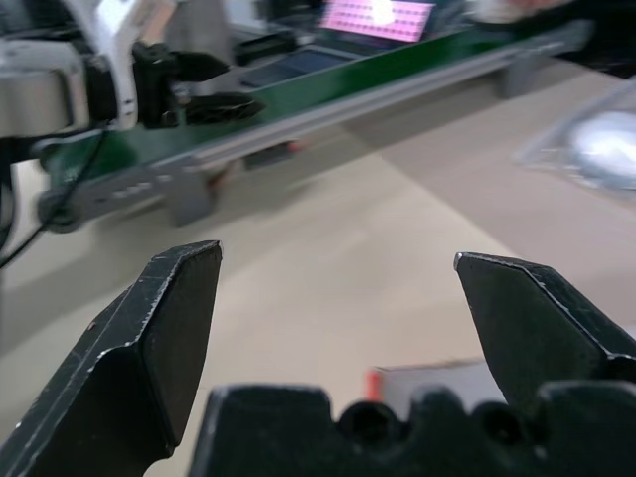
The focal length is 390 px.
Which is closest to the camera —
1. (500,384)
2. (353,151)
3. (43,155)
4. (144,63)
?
(500,384)

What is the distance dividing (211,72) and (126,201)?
13.6cm

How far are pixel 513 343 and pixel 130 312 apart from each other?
7.3 cm

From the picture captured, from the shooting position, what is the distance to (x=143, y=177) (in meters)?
0.342

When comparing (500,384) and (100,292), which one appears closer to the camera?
(500,384)

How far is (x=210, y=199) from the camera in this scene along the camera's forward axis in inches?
15.12

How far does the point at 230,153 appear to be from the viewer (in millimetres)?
376

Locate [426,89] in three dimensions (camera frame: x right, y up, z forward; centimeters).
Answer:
(12.9, 17.0, 45.3)

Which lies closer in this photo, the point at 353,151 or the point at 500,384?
the point at 500,384

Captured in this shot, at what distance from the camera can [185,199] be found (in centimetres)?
37.0

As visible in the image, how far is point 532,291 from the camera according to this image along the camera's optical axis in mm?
74

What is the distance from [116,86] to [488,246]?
318mm

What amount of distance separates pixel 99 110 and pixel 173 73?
63mm

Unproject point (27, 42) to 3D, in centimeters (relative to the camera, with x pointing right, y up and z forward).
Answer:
(-20.1, 13.6, 27.2)

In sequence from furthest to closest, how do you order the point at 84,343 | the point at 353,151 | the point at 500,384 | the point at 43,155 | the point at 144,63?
the point at 353,151, the point at 43,155, the point at 144,63, the point at 500,384, the point at 84,343

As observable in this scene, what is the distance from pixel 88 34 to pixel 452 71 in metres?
0.372

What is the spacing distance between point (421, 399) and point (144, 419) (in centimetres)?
4.4

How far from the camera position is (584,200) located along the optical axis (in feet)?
1.186

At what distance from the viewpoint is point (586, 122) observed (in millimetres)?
391

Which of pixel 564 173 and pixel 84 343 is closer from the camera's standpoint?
pixel 84 343

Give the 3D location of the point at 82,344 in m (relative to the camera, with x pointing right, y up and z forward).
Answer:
(-0.035, -0.016, 0.059)

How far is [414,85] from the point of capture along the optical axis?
443 mm

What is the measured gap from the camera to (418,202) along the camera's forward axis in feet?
1.254
